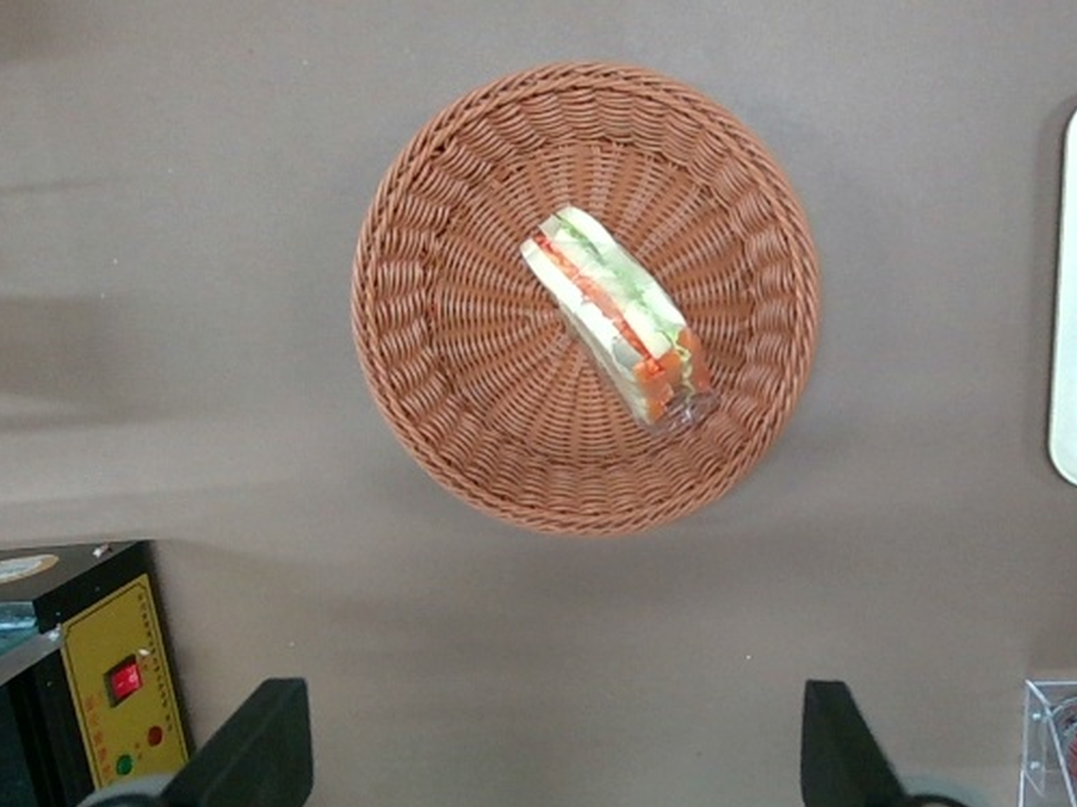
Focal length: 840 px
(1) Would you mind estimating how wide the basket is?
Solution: about 29.2 centimeters
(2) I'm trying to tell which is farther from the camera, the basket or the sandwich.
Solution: the basket
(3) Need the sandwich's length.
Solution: about 16.2 centimeters
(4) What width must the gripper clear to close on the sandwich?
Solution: about 5.3 centimeters
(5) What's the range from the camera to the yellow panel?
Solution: about 56.9 centimeters
